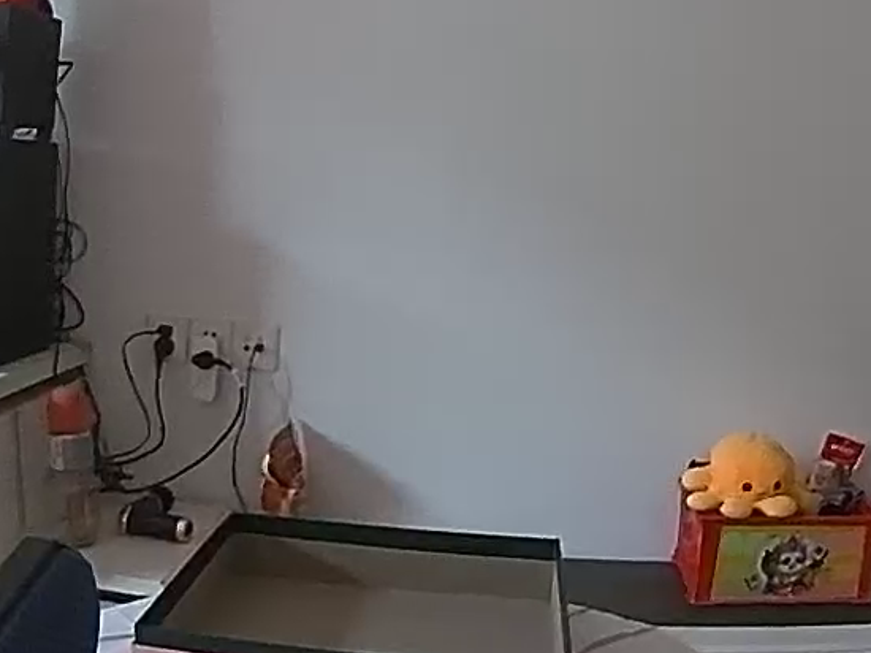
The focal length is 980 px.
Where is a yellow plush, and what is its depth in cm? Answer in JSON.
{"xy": [751, 477], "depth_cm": 150.4}
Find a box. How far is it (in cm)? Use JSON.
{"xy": [293, 622], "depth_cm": 70.5}
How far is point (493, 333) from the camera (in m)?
1.69
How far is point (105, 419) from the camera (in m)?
1.69
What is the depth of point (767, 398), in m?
1.70
